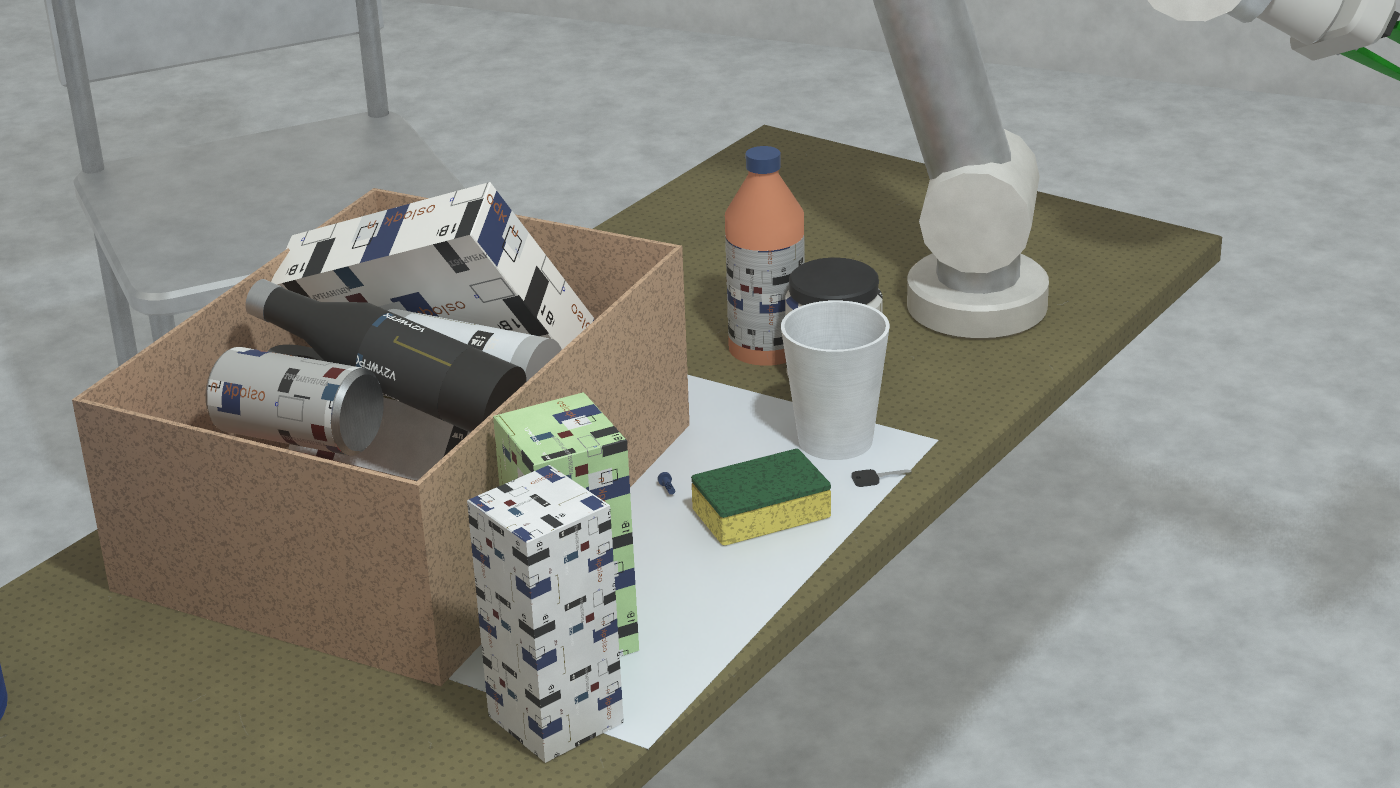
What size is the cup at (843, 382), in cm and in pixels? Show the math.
True size: about 13.1 cm
Edge pixels: (831, 301), (855, 456)
Size in the image = sqrt((855 - 831)^2 + (456 - 301)^2) = 157 px
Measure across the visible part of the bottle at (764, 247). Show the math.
True size: about 19.9 cm
Edge pixels: (762, 146), (767, 365)
Size in the image = sqrt((767 - 762)^2 + (365 - 146)^2) = 219 px
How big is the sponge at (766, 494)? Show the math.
True size: about 10.6 cm
Edge pixels: (696, 513), (826, 479)
Size in the image = sqrt((826 - 696)^2 + (513 - 479)^2) = 134 px
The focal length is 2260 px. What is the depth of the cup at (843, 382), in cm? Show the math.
Distance from the camera = focal length * true size / size in the image = 2260 * 13.1 / 157 = 188.6 cm
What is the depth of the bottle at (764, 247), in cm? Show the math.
Distance from the camera = focal length * true size / size in the image = 2260 * 19.9 / 219 = 205.4 cm
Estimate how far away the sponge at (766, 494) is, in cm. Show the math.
Distance from the camera = focal length * true size / size in the image = 2260 * 10.6 / 134 = 178.8 cm
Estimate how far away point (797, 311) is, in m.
1.872
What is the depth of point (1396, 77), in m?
1.947
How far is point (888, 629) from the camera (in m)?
2.755
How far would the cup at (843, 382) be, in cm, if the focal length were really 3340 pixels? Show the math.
Distance from the camera = focal length * true size / size in the image = 3340 * 13.1 / 157 = 278.7 cm
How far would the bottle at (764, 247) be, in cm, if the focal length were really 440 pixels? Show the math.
Distance from the camera = focal length * true size / size in the image = 440 * 19.9 / 219 = 40.0 cm
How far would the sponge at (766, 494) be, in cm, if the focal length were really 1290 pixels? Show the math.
Distance from the camera = focal length * true size / size in the image = 1290 * 10.6 / 134 = 102.0 cm
